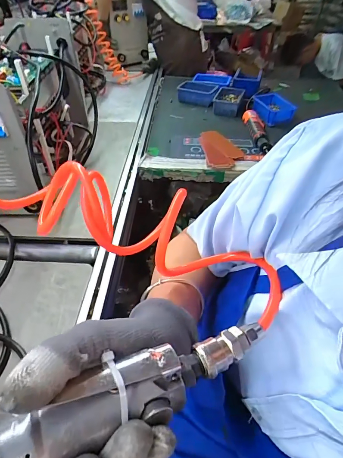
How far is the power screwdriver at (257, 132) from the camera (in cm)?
98.6
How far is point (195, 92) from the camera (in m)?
1.181
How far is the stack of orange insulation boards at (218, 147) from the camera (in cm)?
94.4
